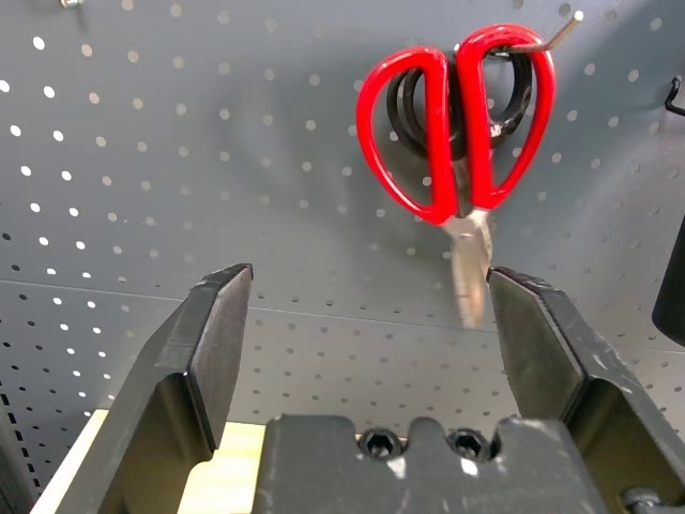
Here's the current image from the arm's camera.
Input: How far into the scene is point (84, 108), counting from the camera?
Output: 23.5 cm
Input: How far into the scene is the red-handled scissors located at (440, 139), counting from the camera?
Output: 19.9 cm
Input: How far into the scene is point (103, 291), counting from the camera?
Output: 29.2 cm
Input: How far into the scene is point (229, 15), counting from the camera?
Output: 21.3 cm
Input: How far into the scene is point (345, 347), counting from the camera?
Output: 31.5 cm
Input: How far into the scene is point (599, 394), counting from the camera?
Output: 7.6 cm
